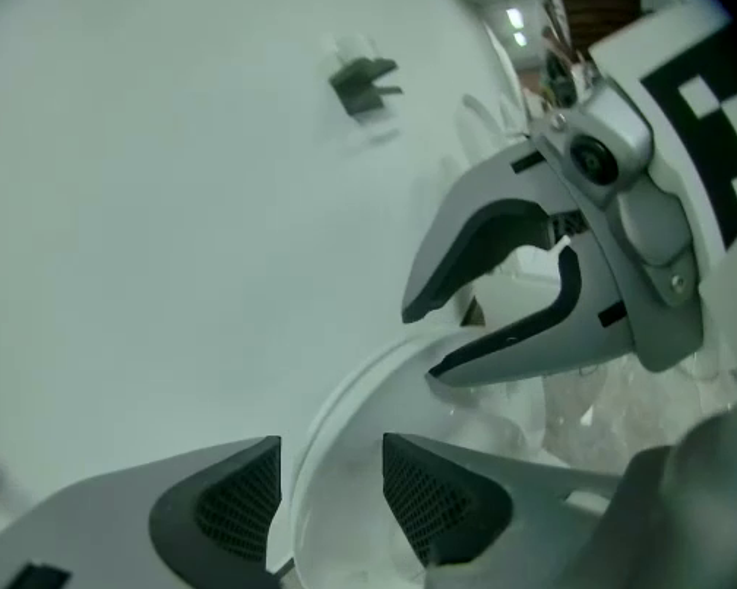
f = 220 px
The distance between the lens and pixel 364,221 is 52 centimeters.
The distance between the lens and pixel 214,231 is 29 centimeters.
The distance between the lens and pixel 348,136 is 47 centimeters.
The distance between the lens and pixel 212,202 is 29 centimeters.
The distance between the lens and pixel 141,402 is 21 centimeters.
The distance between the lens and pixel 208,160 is 27 centimeters.
